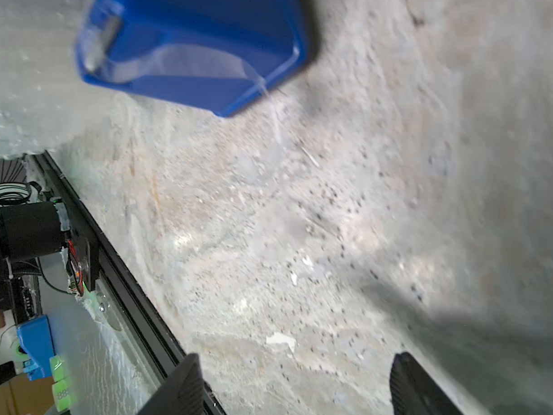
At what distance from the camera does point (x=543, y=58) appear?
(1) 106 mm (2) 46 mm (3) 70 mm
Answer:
(3)
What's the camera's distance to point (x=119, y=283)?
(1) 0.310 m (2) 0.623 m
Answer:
(1)
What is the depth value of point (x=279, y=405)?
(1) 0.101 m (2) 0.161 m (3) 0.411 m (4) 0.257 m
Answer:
(2)
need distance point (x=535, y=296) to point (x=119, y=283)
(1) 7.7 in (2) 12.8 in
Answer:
(2)
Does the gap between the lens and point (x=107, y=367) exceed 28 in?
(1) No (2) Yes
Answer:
(1)
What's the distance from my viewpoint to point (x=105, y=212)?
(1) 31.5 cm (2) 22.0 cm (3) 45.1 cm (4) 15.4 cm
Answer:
(1)
